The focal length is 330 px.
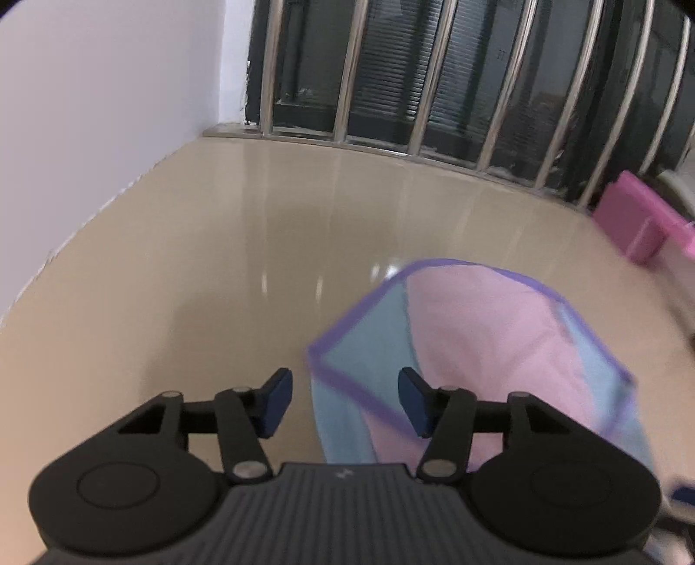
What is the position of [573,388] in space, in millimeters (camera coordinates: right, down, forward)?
(188, 75, 215)

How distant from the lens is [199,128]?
0.50m

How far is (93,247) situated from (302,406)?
272mm

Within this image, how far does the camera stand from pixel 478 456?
167 millimetres

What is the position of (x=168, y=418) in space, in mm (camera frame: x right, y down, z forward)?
(-50, 34, 76)

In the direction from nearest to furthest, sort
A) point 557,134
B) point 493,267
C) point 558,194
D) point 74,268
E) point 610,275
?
point 74,268
point 493,267
point 610,275
point 557,134
point 558,194

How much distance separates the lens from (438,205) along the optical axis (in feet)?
1.37

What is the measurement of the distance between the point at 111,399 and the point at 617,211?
805 mm

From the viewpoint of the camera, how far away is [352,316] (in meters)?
0.24

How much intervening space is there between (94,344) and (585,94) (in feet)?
2.85

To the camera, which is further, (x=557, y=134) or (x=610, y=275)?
(x=557, y=134)

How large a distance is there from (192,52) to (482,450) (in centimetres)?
63.4

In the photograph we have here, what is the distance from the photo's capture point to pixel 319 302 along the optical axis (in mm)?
253

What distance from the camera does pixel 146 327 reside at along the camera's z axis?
0.21m

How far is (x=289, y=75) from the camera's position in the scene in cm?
49.1

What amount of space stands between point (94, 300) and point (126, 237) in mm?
91

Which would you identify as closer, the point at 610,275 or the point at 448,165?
the point at 610,275

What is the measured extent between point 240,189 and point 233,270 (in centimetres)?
15.9

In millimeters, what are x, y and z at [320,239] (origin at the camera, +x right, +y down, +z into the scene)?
(-26, -56, 314)

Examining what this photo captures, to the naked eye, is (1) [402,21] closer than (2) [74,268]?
No

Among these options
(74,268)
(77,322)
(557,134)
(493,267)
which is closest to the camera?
(77,322)

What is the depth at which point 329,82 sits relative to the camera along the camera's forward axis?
19.20 inches

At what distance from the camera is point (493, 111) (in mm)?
468
